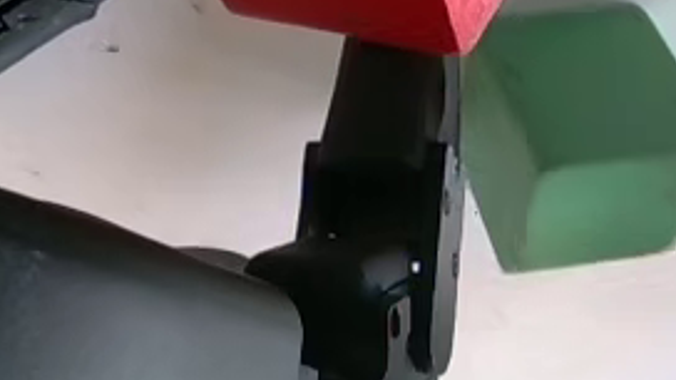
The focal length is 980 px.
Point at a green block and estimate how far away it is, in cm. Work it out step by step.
Position in the image: (592, 145)
Edges: (577, 14), (609, 258)
Apparent size = √((609 - 577)² + (258 - 14)²) = 246 px
True size ≈ 5.5 cm
Distance = focal length × true size / apparent size = 980 × 5.5 / 246 = 21.9 cm
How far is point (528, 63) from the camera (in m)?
0.217
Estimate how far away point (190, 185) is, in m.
0.255
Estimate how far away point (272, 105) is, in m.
0.236
